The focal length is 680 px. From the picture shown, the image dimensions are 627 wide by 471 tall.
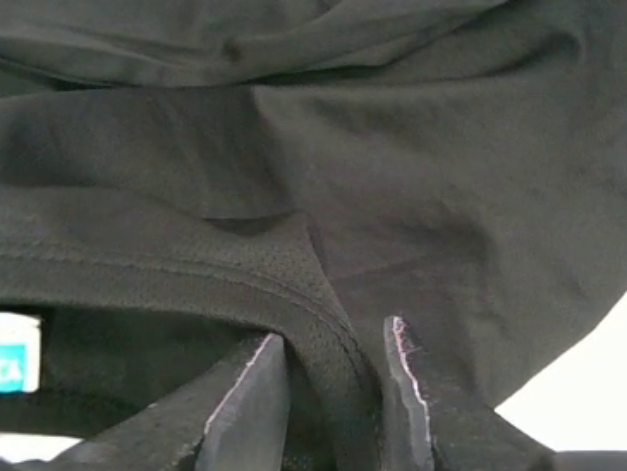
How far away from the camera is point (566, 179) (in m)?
0.271

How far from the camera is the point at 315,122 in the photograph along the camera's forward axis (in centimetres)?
26.5

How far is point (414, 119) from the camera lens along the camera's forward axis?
10.74 inches

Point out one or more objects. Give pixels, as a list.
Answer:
- collar band (334, 342)

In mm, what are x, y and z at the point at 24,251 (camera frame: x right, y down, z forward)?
(-58, 3, 139)

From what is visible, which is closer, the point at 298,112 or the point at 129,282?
the point at 129,282

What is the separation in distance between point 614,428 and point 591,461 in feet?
0.831

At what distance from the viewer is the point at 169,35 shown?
277mm

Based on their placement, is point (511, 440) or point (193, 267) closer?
point (511, 440)

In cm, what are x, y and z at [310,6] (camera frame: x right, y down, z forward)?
(-0.1, -9.5, 28.3)

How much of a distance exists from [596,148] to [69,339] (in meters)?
0.213

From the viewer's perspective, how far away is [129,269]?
14.0 cm

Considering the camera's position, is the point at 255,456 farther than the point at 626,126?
No

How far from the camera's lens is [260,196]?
10.26 inches

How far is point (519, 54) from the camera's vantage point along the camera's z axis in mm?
280

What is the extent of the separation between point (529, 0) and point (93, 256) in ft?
0.732

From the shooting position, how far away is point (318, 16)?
28.0 centimetres

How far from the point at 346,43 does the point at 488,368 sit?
5.54 inches
